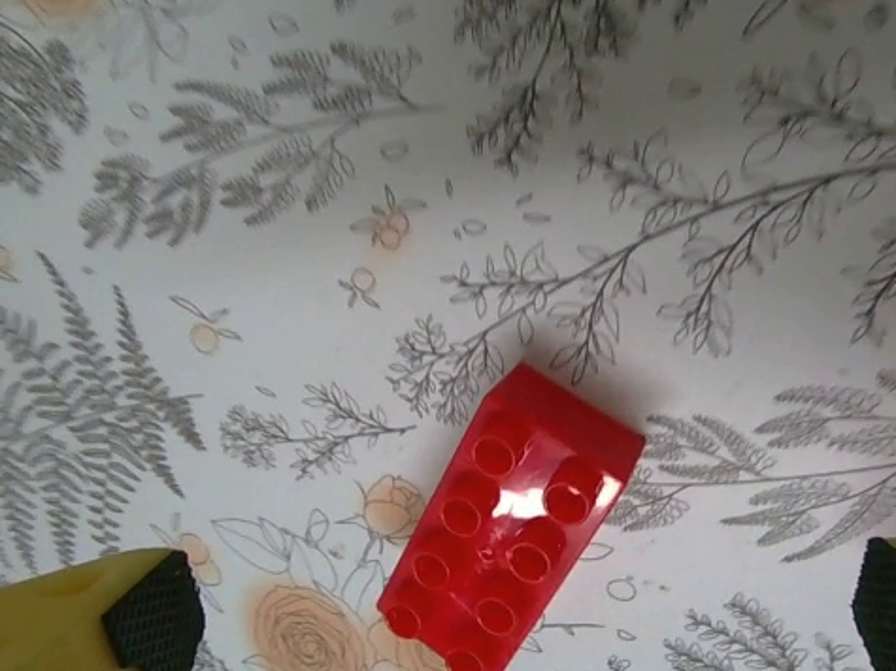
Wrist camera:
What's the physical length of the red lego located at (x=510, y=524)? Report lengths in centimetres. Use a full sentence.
The estimate for the length of the red lego located at (x=510, y=524) is 6.5 cm.

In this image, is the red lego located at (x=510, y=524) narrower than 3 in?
Yes.

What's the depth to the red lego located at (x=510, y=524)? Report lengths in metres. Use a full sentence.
Measured from the camera, the red lego located at (x=510, y=524) is 0.146 m away.

